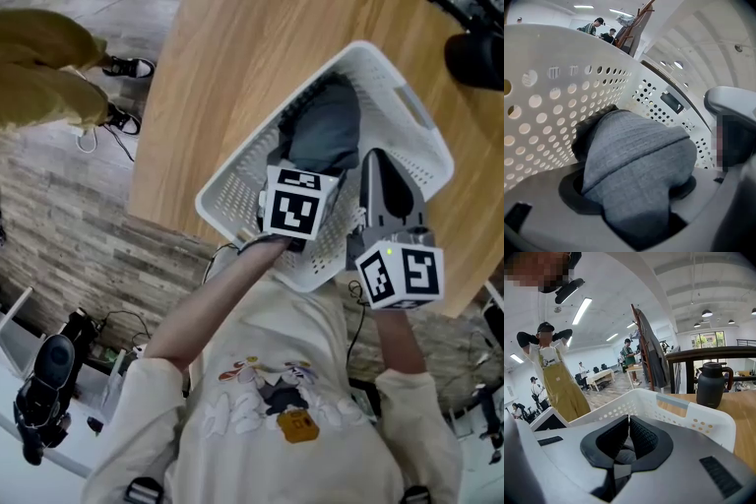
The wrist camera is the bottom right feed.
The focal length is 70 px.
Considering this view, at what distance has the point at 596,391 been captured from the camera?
3167 millimetres

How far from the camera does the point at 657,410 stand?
183 millimetres

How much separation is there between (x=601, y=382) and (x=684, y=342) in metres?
6.853

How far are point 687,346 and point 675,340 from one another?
6.365 ft

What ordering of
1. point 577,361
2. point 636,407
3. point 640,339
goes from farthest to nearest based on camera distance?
point 577,361, point 640,339, point 636,407

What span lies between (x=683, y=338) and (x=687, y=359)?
673.2 centimetres

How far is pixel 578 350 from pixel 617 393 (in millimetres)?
4096

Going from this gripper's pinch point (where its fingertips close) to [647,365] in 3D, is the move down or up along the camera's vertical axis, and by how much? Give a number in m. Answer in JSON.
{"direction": "up", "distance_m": 0.201}

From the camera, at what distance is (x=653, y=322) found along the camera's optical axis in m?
3.880

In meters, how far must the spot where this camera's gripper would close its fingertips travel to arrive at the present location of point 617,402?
0.098

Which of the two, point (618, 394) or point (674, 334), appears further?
point (674, 334)

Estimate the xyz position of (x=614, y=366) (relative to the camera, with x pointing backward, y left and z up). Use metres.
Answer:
(-5.743, 1.225, 0.917)

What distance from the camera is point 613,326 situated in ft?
14.209

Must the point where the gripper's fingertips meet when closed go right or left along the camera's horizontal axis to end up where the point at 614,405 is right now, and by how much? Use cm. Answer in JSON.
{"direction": "left", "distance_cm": 3.3}

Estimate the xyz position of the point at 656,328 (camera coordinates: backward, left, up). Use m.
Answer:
(-4.043, -1.703, 3.167)

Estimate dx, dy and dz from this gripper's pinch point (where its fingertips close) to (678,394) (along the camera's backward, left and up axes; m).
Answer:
(-0.321, -0.323, -0.055)

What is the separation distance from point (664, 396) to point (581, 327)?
4.764 m

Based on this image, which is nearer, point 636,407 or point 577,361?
point 636,407

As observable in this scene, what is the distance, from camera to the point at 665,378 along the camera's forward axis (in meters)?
0.888

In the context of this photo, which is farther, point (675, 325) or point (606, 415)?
point (675, 325)

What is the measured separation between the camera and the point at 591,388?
3.390m

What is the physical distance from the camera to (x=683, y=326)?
14.117 feet

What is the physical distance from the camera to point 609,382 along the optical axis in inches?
158.33

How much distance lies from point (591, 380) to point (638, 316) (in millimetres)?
2975

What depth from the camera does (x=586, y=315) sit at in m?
2.404

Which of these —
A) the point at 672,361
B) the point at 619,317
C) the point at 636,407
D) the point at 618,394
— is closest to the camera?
the point at 636,407

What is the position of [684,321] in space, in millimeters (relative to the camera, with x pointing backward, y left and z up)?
(-4017, -4133, 4283)
